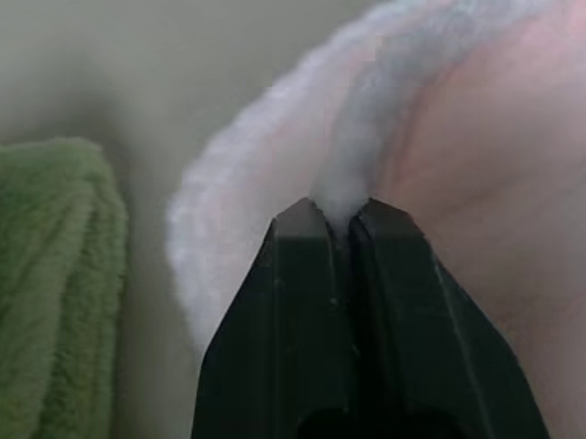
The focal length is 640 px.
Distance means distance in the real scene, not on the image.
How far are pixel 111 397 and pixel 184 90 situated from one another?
0.269ft

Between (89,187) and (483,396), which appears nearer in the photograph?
(483,396)

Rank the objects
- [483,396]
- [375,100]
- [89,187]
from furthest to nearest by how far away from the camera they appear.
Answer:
[89,187] → [375,100] → [483,396]

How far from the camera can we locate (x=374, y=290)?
0.235ft

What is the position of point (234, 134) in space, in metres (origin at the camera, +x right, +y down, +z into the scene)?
(-0.015, -0.022, 0.160)

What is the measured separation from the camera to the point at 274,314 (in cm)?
6.8

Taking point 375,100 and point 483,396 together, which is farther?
point 375,100

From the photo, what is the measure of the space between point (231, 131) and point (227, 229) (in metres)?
0.028

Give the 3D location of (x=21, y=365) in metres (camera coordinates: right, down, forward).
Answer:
(-0.048, 0.026, 0.114)

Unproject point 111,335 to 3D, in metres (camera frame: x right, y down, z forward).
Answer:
(-0.039, 0.025, 0.138)

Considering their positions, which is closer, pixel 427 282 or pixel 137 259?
pixel 427 282

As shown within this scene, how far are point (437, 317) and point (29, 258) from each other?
0.087 metres

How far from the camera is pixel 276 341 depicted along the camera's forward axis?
6.6 cm

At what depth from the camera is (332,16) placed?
171 mm

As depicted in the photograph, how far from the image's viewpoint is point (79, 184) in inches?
5.53

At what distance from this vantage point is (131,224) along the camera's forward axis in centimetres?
15.5

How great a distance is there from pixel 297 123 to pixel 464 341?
9.7cm

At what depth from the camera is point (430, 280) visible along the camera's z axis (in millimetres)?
73

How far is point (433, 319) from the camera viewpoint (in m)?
0.068

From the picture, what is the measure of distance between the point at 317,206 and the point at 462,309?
0.087 feet

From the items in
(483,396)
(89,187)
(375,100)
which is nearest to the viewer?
(483,396)

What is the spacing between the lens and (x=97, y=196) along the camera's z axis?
0.147 m
